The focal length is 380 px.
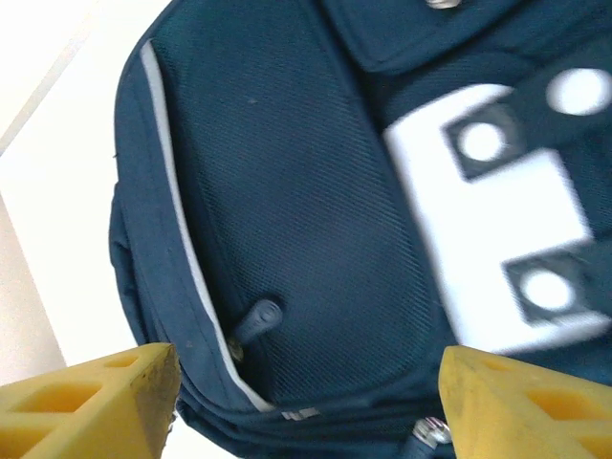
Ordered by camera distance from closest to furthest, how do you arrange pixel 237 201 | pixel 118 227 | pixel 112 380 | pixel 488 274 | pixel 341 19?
pixel 112 380
pixel 488 274
pixel 341 19
pixel 237 201
pixel 118 227

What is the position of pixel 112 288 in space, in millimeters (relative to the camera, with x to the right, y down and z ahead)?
(-240, 74, 468)

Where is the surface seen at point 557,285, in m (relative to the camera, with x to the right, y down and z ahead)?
(0.097, 0.021, 0.143)

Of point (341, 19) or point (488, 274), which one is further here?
point (341, 19)

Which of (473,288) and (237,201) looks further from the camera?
(237,201)

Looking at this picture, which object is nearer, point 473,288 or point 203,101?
point 473,288

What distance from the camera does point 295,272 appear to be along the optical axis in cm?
20.3

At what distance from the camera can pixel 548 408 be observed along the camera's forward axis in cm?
7.2

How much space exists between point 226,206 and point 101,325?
385mm

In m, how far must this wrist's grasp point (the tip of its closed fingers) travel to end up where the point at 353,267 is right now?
0.097

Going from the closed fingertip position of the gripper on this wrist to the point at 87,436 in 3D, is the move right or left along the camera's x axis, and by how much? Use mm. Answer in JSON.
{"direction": "left", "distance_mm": 35}

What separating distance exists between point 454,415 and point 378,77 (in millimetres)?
152

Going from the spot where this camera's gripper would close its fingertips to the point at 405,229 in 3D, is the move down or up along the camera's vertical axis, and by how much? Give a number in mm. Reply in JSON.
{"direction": "up", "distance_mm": 33}

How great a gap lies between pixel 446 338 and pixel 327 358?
0.200 feet

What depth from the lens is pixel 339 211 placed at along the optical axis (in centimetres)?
18.8

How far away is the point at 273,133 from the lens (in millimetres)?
210

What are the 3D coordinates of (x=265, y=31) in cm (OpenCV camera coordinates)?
(-2.2, -11.1, 20.8)

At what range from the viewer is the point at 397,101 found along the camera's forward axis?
0.589 ft

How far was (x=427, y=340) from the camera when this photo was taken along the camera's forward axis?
17.0 cm

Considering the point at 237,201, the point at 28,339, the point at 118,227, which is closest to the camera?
the point at 237,201

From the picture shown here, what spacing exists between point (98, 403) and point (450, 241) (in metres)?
0.142

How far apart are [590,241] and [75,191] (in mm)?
525

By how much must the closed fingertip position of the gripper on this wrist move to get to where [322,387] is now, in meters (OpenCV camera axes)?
(0.008, 0.049, 0.101)

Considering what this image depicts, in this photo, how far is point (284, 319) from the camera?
20.7 centimetres

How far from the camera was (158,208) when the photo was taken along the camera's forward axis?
23.3cm

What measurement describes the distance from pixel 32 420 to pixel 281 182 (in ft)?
0.524

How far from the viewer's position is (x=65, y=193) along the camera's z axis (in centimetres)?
49.0
